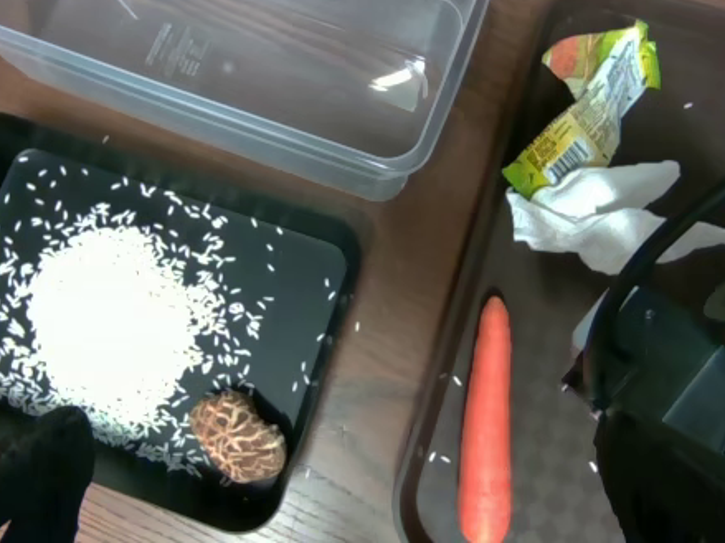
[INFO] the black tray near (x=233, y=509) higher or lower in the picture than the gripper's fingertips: lower
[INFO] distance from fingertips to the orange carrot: 0.24 m
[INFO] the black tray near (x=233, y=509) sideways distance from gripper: left: 0.07 m
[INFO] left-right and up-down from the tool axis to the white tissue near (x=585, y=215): right: 0.14 m, down: 0.05 m
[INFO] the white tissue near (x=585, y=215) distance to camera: 0.33 m
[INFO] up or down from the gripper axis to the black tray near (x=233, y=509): down
